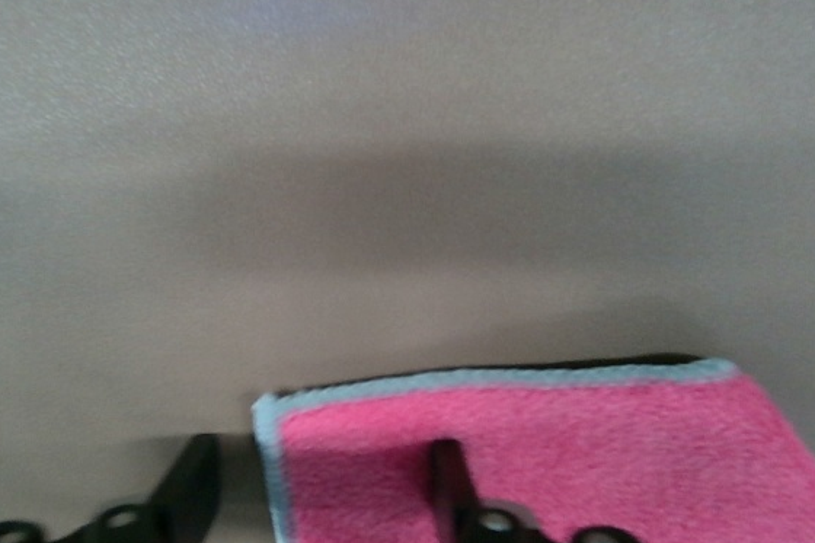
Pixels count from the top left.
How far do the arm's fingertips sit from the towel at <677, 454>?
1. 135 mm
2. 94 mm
2
